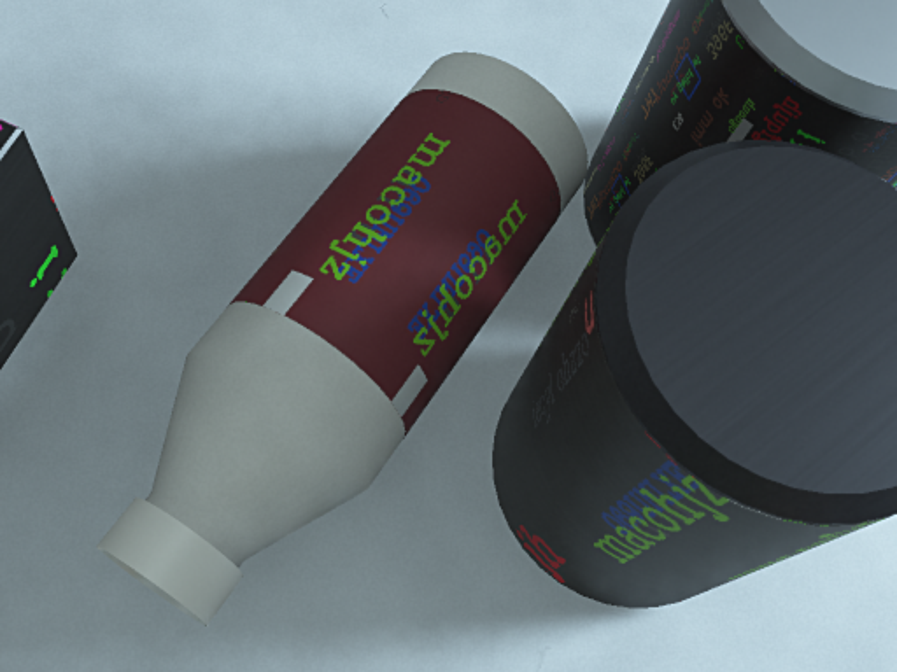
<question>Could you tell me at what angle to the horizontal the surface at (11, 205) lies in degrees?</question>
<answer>Approximately 90°</answer>
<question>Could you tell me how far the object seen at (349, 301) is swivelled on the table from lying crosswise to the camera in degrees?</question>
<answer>Approximately 57°</answer>
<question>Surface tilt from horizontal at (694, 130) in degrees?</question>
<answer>Approximately 90°</answer>
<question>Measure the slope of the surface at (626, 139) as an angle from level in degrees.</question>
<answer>Approximately 90°</answer>
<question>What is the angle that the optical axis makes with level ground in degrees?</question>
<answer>Approximately 66°</answer>
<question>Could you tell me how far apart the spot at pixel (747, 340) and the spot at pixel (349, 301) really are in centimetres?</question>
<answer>Approximately 9.1 cm</answer>
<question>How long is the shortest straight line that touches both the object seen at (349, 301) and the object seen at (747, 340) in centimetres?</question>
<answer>Approximately 1.5 cm</answer>
